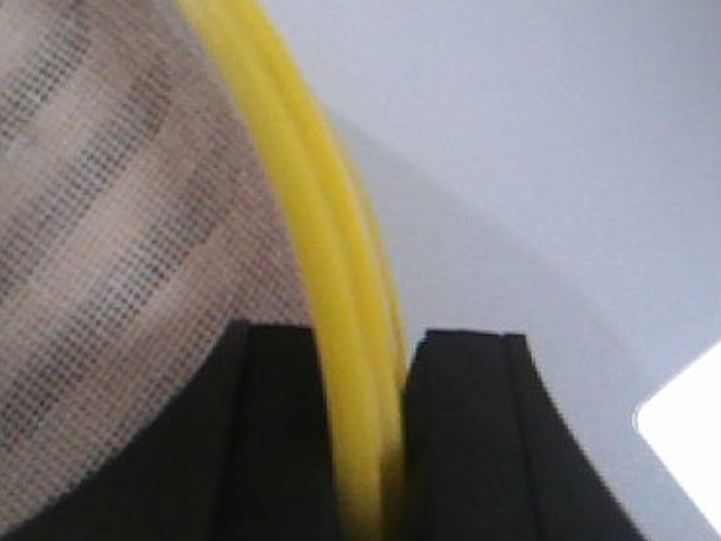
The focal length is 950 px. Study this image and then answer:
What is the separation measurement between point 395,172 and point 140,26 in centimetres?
10.1

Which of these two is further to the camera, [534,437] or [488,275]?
[488,275]

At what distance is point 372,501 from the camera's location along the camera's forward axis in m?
0.096

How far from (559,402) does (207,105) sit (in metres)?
0.129

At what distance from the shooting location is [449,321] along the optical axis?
0.247 meters

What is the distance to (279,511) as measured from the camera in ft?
0.278

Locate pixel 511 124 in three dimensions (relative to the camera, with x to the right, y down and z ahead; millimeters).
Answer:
(40, -39, 251)

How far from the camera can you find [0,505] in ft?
0.537

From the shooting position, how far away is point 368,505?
0.096m

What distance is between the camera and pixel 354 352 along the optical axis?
0.099 m

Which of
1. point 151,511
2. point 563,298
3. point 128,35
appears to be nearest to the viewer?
point 151,511

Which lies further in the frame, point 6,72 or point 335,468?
point 6,72

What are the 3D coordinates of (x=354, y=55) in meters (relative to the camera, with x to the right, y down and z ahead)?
(-0.002, -0.058, 0.252)

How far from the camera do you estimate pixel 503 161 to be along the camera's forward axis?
9.85 inches

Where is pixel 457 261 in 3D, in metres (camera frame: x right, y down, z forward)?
(0.025, -0.002, 0.248)

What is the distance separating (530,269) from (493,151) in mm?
33

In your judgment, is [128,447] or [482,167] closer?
[128,447]

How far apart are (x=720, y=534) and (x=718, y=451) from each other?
20 millimetres

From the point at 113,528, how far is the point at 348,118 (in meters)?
0.185

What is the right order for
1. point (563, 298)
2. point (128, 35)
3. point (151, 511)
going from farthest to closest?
point (563, 298)
point (128, 35)
point (151, 511)

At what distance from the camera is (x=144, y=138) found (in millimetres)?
165

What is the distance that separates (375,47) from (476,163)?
0.137 feet

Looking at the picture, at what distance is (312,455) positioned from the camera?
3.65 inches
